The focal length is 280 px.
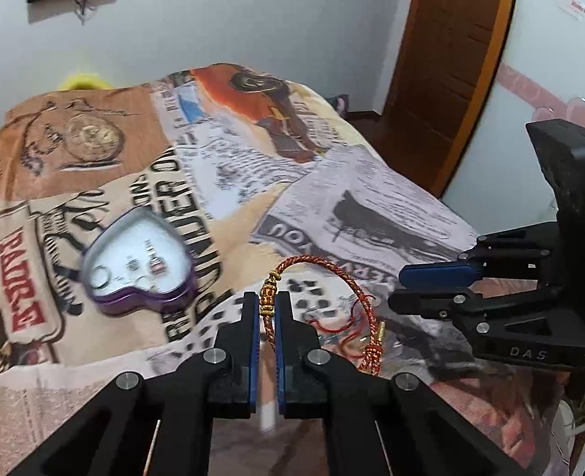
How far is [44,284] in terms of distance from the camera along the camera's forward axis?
0.623 feet

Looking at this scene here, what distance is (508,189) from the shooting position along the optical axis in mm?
931

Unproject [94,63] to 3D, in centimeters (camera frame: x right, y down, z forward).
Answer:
(-86.6, -78.0, 85.5)

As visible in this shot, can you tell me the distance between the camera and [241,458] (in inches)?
4.65

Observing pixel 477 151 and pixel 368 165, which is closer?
pixel 368 165

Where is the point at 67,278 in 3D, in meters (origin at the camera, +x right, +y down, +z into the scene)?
(-0.208, 0.040, 0.201)

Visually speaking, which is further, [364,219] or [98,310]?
[364,219]

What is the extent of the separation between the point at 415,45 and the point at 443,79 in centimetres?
34.4

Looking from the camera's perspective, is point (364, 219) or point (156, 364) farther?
point (364, 219)

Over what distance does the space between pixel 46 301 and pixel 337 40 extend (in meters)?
1.95

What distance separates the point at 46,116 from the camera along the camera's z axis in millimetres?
347

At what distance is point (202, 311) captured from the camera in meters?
0.21

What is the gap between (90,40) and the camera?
76.4 centimetres

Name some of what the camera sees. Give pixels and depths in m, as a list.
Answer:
- purple heart-shaped box [139,266]: 0.212 m
- wooden door [452,47]: 1.334 m

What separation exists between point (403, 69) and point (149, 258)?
7.244 feet

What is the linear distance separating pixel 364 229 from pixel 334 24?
173.0 cm

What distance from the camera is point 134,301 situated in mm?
201

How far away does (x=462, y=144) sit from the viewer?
106.3 centimetres
